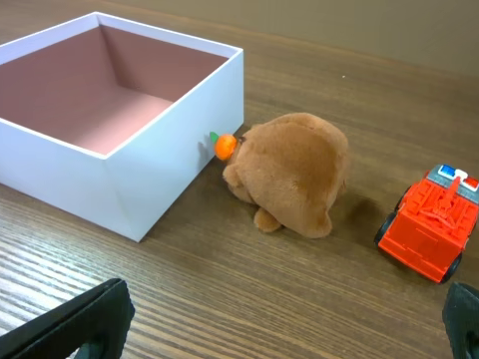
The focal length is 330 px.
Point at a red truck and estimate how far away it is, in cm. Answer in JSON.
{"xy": [430, 221], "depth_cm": 21.7}
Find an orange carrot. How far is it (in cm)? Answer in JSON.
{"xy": [226, 148], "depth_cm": 28.6}
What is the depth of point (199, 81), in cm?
36.7
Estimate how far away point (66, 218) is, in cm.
27.0
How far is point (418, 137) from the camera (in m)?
0.40
